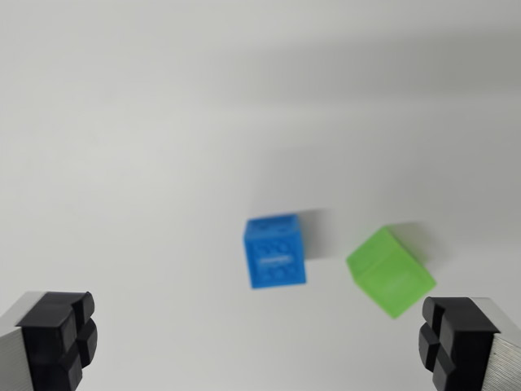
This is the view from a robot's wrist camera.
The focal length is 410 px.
Q: Which direction, right or left, would you tug the green cube located at 386,272 to get it farther from the middle of the image?
A: right
Q: If one person said the green cube located at 386,272 is left of the blue cube located at 273,244 and another said the blue cube located at 273,244 is left of the green cube located at 386,272, which claim would be right, the first claim or the second claim?
A: the second claim
